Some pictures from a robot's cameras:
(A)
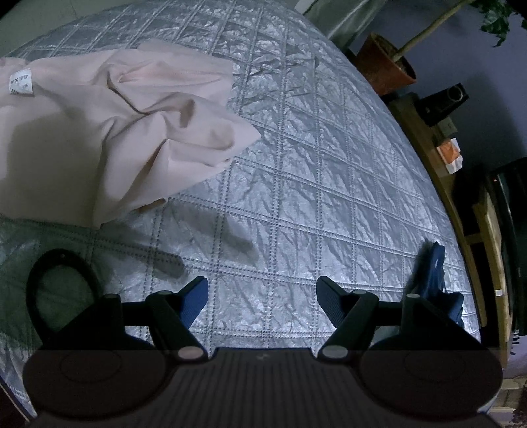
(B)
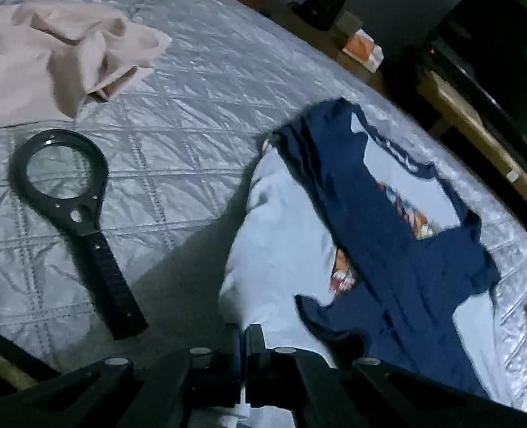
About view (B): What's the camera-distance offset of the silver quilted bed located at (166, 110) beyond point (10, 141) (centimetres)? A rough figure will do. 11 centimeters
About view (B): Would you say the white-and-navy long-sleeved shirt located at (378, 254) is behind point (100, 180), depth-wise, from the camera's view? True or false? true
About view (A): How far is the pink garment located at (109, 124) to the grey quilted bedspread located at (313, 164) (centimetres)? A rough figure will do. 21 centimeters
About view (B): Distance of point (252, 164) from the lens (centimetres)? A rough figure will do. 37 centimeters
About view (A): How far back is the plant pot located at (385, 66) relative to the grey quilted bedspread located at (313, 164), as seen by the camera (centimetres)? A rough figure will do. 37 centimeters
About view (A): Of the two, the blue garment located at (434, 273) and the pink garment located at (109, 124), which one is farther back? the blue garment
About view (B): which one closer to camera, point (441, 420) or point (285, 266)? point (441, 420)
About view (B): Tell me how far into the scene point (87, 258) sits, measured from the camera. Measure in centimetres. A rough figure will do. 23 centimeters
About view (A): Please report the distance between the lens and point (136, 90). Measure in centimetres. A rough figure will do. 17 centimeters
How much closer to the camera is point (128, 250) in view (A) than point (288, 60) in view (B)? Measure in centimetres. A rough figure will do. 40 centimeters
